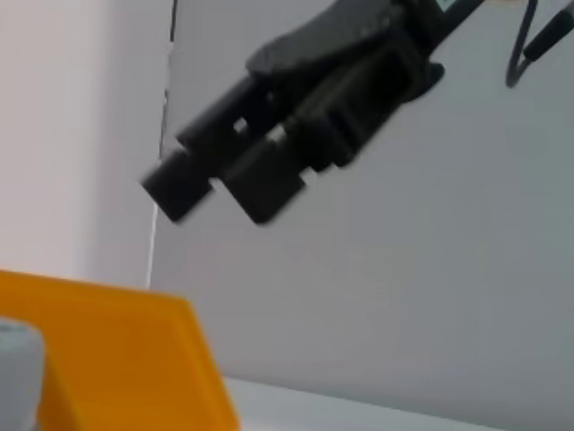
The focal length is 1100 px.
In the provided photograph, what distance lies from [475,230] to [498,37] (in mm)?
150

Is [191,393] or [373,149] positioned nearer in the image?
[191,393]

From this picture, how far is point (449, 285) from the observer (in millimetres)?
859

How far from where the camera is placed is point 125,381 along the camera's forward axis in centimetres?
56.5

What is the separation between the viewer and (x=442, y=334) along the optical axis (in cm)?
86.3

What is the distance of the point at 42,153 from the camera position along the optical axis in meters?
0.765

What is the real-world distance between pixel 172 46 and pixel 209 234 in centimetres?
15.7

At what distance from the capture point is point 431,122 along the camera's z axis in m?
0.854

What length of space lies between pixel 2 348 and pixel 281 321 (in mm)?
713

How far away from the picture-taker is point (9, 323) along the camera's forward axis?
213mm

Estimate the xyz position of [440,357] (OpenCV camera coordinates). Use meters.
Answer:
(0.121, 0.113, 0.864)

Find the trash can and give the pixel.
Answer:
(80, 395)

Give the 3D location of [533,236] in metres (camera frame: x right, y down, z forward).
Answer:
(0.189, 0.016, 0.836)

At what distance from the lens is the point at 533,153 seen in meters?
0.832

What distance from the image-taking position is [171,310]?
559 mm

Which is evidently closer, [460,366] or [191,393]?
[191,393]

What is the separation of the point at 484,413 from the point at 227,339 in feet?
0.723
